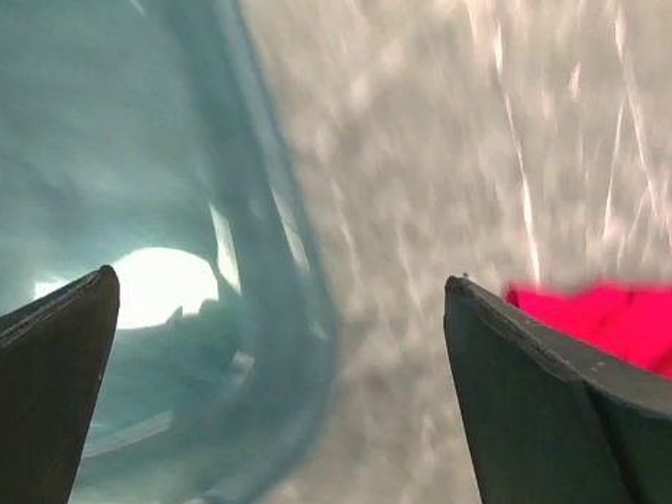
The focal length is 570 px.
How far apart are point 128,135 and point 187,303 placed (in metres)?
0.108

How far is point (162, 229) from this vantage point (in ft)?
1.087

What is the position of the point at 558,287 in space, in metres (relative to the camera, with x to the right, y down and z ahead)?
(0.146, 0.023, 0.384)

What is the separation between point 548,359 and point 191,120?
29.4 centimetres

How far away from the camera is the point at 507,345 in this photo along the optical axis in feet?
0.349

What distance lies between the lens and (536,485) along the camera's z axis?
0.095 meters

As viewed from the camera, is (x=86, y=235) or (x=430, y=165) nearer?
(x=86, y=235)

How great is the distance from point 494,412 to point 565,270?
11.78 inches

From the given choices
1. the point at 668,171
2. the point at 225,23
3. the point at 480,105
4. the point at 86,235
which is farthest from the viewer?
the point at 668,171

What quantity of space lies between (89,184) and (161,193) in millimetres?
42

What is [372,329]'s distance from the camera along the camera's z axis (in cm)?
35.3

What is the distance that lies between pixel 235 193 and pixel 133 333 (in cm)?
10.1

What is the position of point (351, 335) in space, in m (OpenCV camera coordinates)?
(0.009, 0.050, 0.350)

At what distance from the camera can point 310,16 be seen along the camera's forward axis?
0.366 m

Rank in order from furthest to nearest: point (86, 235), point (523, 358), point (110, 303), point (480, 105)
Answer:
point (480, 105), point (86, 235), point (110, 303), point (523, 358)

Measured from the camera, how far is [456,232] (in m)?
0.372

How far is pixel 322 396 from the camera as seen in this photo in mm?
342

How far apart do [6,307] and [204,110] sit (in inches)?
6.37

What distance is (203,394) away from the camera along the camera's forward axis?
32.7cm

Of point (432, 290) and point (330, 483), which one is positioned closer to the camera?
point (330, 483)

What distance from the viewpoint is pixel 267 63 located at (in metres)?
0.356

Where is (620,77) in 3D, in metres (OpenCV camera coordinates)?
(0.206, -0.127, 0.413)

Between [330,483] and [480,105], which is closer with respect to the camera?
[330,483]
